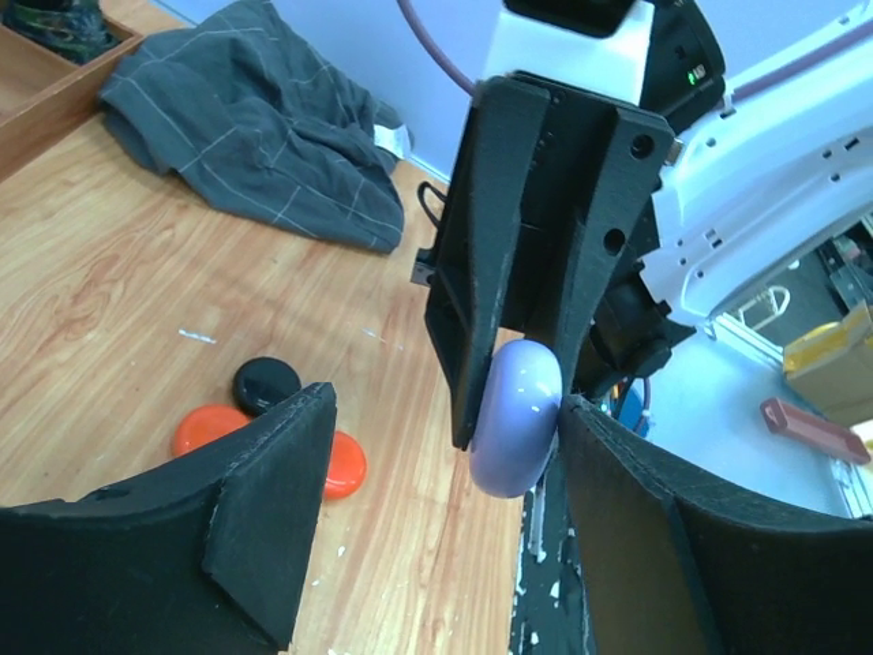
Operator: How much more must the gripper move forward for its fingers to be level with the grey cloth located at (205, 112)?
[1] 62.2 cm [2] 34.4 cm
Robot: [2] 34.4 cm
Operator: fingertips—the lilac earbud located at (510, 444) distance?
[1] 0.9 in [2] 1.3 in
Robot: [1] 0.9 in
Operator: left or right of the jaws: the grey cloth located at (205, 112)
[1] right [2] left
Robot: [2] left
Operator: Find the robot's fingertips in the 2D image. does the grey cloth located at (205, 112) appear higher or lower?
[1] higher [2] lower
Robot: [1] higher
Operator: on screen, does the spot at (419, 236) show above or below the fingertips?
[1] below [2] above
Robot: [2] above
